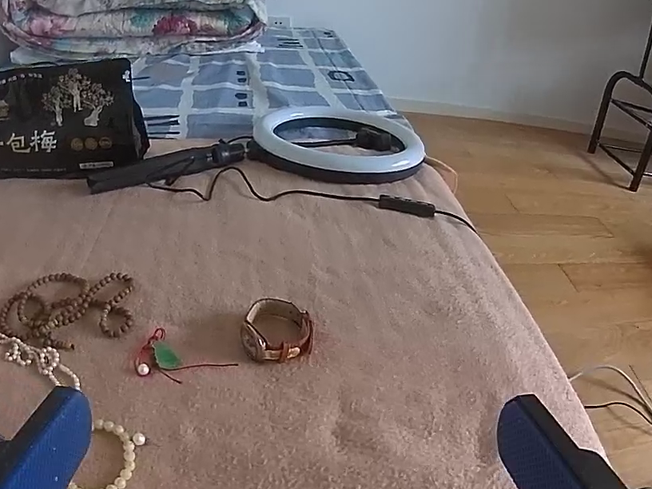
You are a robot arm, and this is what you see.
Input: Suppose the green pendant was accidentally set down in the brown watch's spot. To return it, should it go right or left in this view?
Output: left
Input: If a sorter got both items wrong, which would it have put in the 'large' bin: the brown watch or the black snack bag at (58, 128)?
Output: the brown watch
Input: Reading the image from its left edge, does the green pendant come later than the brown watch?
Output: no
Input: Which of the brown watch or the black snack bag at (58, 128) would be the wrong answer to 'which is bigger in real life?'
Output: the brown watch
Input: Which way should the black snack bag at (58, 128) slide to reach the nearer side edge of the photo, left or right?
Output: left
